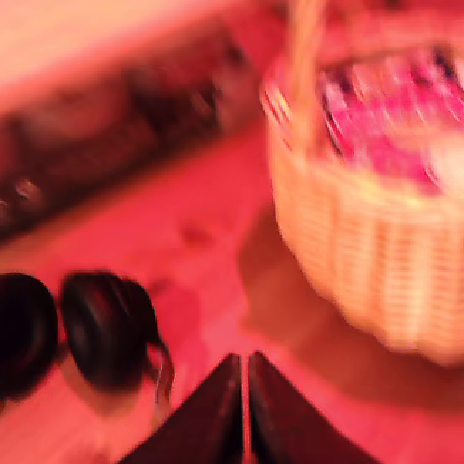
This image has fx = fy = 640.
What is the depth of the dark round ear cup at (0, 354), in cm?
38.2
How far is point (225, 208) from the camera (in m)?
0.519
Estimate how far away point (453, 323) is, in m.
0.324
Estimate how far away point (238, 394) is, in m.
0.112
